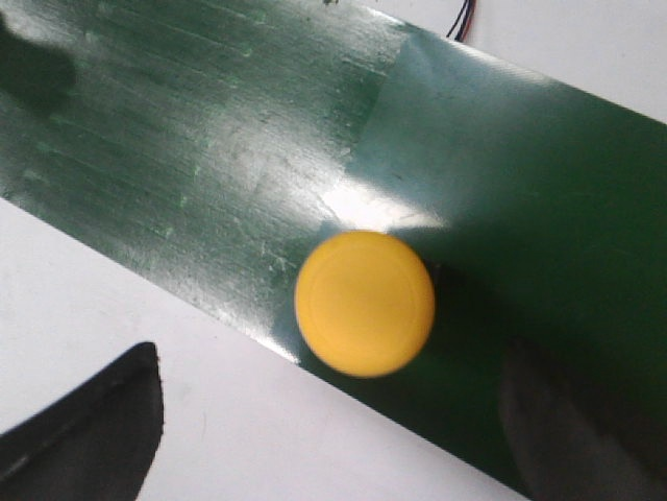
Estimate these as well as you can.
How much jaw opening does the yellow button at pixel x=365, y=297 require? Approximately 3.7 centimeters.
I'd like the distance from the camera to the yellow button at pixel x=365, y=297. Approximately 13.4 centimeters.
